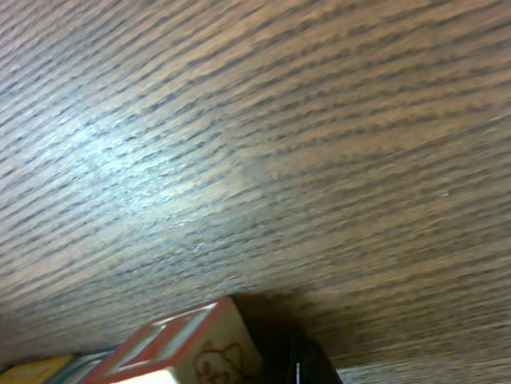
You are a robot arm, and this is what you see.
| range to the wooden cube near (170,382) from gripper tips | 3 centimetres. |
